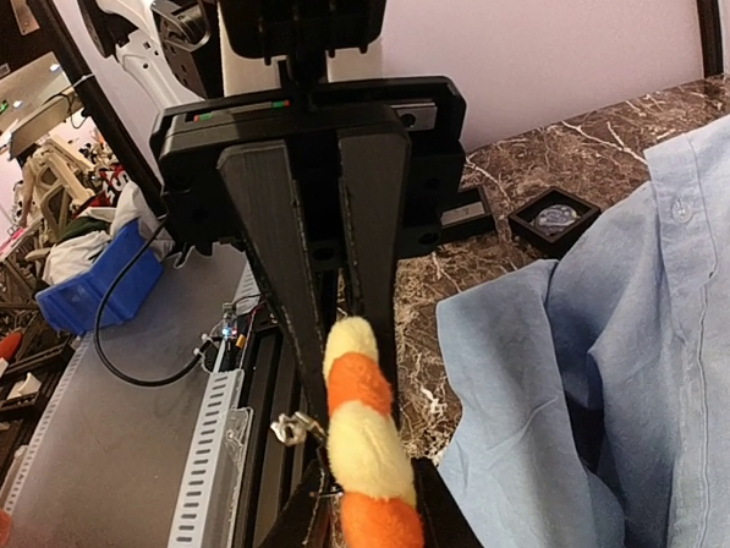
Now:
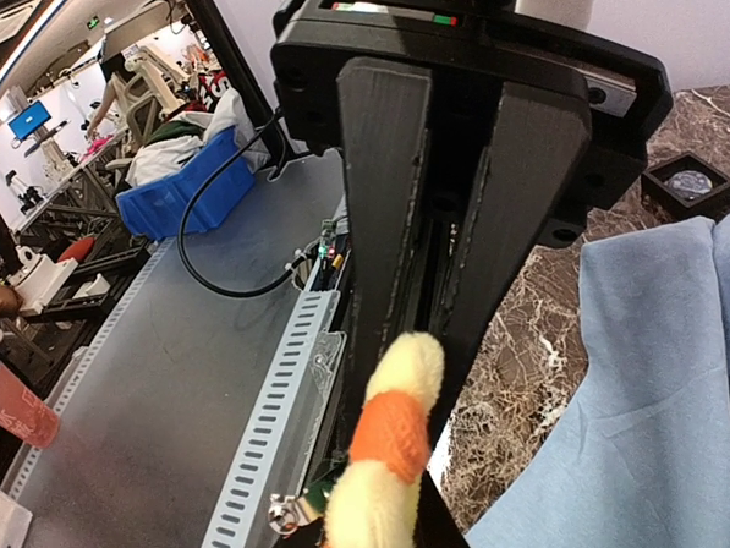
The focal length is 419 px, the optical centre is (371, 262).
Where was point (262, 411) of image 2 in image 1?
[188, 487]
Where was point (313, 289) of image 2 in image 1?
[221, 370]
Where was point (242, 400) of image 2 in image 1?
[170, 480]
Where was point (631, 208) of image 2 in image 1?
[502, 251]
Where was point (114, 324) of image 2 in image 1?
[49, 421]
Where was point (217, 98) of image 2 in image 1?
[118, 192]
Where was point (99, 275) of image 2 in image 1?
[29, 374]
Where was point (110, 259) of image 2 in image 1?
[38, 358]
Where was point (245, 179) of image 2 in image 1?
[153, 268]
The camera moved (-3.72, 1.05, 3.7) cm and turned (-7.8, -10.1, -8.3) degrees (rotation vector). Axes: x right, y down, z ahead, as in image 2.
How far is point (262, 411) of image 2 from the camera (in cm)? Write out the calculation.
In image 1: (188, 487)
Lens distortion: too large to triangulate
Depth: about 32.2 cm
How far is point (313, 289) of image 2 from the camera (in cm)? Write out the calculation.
In image 1: (221, 370)
Lens distortion: too large to triangulate
Depth: about 41.9 cm
